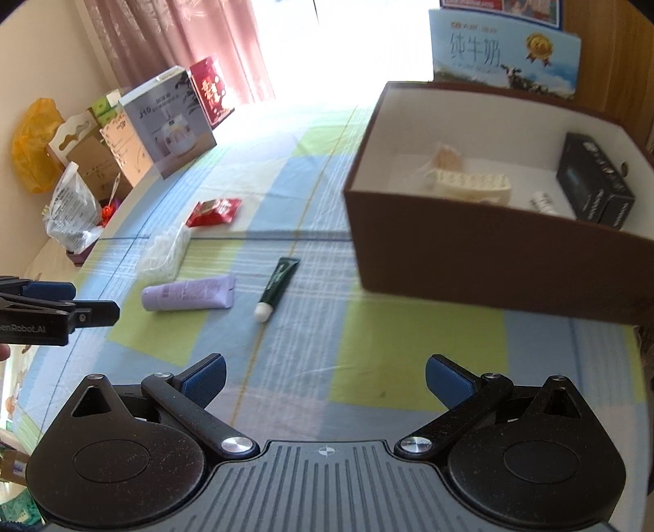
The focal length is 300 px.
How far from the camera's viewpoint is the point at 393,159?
407mm

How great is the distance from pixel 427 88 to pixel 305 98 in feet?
1.340

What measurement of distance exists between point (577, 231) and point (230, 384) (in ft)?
1.004

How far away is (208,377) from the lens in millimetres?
107

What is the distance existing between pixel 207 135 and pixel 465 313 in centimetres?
56.4

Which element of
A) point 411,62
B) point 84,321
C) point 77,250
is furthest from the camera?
point 411,62

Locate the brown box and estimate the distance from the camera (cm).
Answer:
(490, 262), 20.7 cm

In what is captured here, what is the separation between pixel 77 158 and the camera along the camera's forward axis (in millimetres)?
896

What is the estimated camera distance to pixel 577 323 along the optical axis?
22.1 cm

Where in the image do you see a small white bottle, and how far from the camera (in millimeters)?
(541, 203), 281 millimeters

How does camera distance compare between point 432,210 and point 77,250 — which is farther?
point 77,250

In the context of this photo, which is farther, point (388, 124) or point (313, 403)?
point (388, 124)

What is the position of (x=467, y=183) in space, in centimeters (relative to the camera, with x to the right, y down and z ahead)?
(15.2, -10.7, 29.2)

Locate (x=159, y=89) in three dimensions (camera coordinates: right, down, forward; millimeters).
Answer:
(-299, -348, 408)

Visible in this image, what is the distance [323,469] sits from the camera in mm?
51

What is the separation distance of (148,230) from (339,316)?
1.188ft

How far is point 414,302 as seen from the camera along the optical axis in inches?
10.93

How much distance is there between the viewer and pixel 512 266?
0.660 feet

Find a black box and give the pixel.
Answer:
(594, 185)

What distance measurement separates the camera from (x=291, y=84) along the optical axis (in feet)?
4.607
